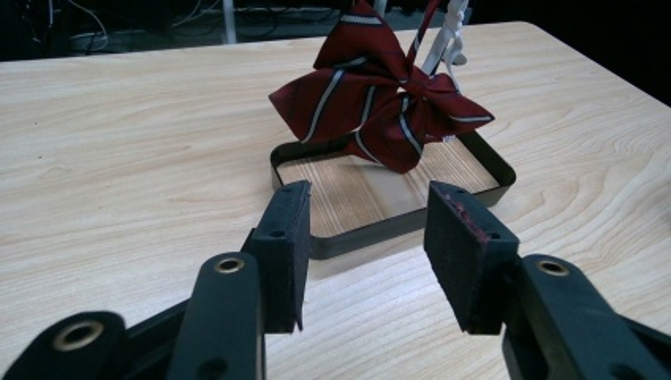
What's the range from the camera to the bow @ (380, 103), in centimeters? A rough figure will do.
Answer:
It's 24 cm away.
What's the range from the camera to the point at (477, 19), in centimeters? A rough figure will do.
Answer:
It's 138 cm away.
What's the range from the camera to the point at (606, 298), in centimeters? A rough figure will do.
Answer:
It's 26 cm away.
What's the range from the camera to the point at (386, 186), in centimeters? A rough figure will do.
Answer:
It's 30 cm away.
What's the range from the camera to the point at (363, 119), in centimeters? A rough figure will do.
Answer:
It's 25 cm away.
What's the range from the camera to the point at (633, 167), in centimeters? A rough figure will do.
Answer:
It's 38 cm away.
